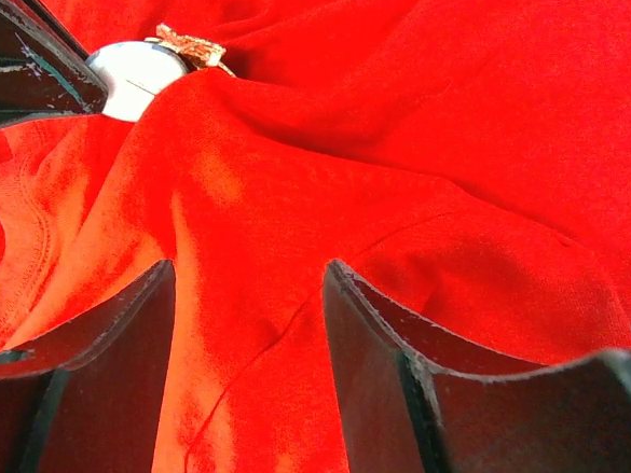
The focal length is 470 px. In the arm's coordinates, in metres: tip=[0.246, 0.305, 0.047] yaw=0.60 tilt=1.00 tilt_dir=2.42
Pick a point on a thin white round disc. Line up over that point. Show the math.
Thin white round disc: pixel (136, 66)
Where the gripper would land: (281, 264)
Error right in the picture ~ -0.050 m
Error up in the picture ~ 0.076 m
Picture right, in the arm's axes = (cos(yaw), sin(yaw)) = (cos(0.60), sin(0.60)) = (0.825, 0.565)
Picture up, in the arm's axes = (-sin(yaw), cos(yaw)) = (-0.565, 0.825)
Move = error right * picture right + error up * picture up = -0.050 * (0.825, 0.565) + 0.076 * (-0.565, 0.825) = (-0.084, 0.034) m
New position = tip + move = (0.246, 0.305) + (-0.084, 0.034) = (0.162, 0.339) m
Distance to move = sqrt((-0.084)**2 + 0.034**2) = 0.091 m
Lined up already (within 0.02 m)? 0.091 >= 0.02, so no
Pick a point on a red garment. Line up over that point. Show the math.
Red garment: pixel (454, 139)
Where the gripper would land: (281, 264)
Error right in the picture ~ 0.064 m
Error up in the picture ~ 0.044 m
Picture right, in the arm's axes = (cos(yaw), sin(yaw)) = (cos(0.60), sin(0.60)) = (0.825, 0.565)
Picture up, in the arm's axes = (-sin(yaw), cos(yaw)) = (-0.565, 0.825)
Move = error right * picture right + error up * picture up = 0.064 * (0.825, 0.565) + 0.044 * (-0.565, 0.825) = (0.028, 0.072) m
New position = tip + move = (0.246, 0.305) + (0.028, 0.072) = (0.274, 0.377) m
Distance to move = sqrt(0.028**2 + 0.072**2) = 0.077 m
Lined up already (within 0.02 m)? 0.077 >= 0.02, so no
